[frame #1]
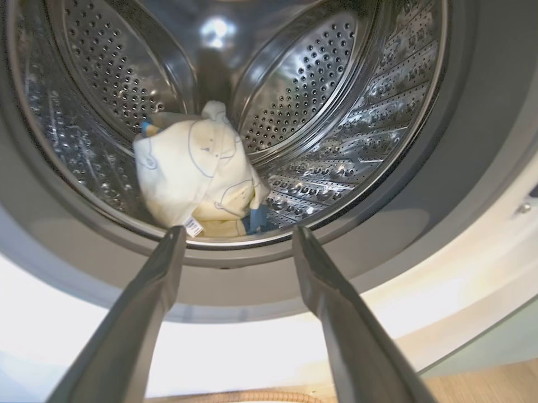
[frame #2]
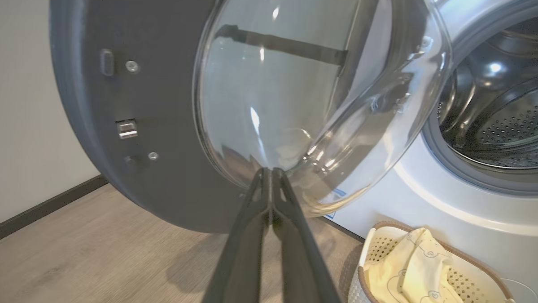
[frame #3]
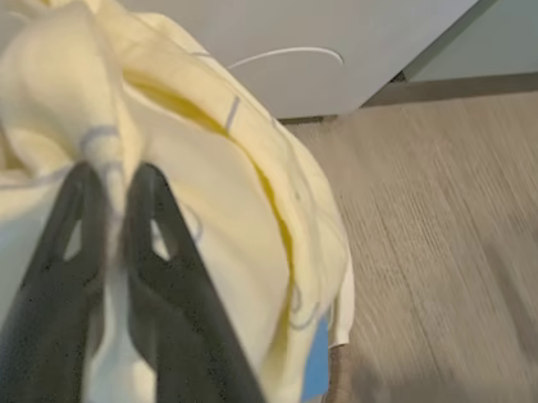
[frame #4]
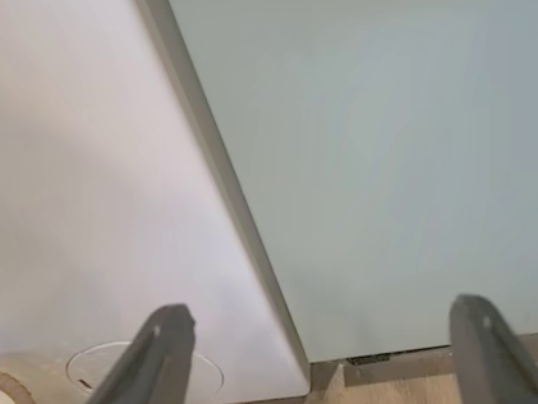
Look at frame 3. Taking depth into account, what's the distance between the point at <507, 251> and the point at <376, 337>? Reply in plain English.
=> About 15.8cm, straight-line.
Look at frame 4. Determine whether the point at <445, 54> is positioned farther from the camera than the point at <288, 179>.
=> nope
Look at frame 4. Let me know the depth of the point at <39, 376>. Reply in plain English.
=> I'd say 45.4cm.
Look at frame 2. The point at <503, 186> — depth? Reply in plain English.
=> Around 39.7cm.
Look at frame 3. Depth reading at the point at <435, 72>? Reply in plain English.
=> Close to 51.6cm.
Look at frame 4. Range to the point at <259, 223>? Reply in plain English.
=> Looks like 32.5cm.
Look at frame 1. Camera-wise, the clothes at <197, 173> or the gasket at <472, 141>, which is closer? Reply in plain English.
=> That would be the gasket.
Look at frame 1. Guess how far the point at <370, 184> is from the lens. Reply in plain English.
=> Roughly 26.0cm from the viewpoint.
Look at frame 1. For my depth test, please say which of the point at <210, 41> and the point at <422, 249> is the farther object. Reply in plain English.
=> My answer is the point at <210, 41>.
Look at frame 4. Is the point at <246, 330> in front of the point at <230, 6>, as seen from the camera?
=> nope
